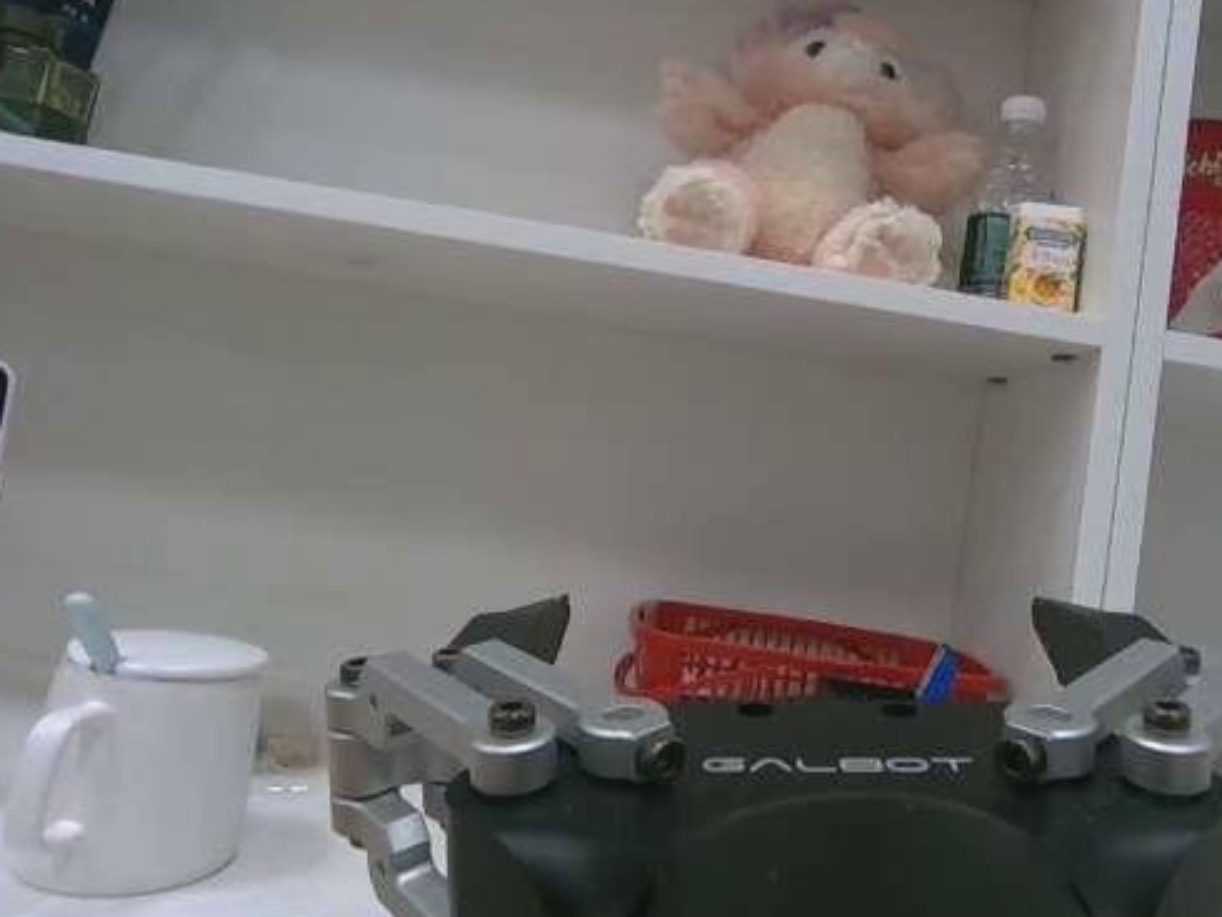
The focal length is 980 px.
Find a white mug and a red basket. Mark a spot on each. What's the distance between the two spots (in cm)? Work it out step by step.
White mug: pixel (131, 785), depth ≈ 41.1 cm
Red basket: pixel (693, 648), depth ≈ 60.4 cm
Gap across the image ≈ 22.6 cm
Depth gap = 60.4 − 41.1 = 19.3 cm
Straight-line distance = √(gap across the image² + depth gap²) = √(22.6² + 19.3²) = 29.7 cm
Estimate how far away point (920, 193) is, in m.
0.710
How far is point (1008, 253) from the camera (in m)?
0.656
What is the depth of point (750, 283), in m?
0.571
